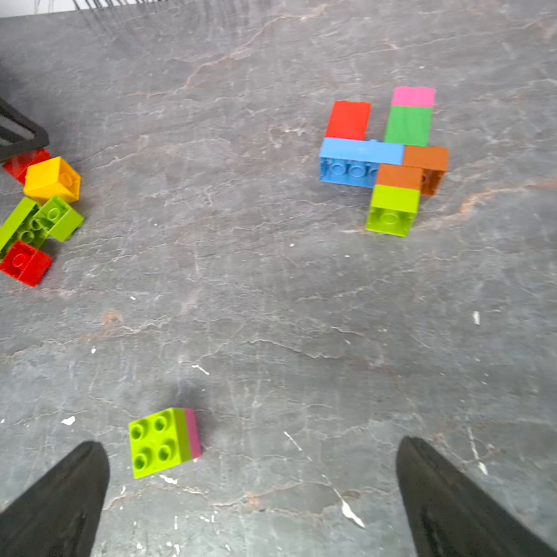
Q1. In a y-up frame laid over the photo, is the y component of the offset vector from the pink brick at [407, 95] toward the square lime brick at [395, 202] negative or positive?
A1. Negative

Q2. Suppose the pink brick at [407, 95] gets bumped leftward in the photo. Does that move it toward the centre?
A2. Yes

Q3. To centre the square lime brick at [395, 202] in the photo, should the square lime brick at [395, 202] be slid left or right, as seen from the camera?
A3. Left

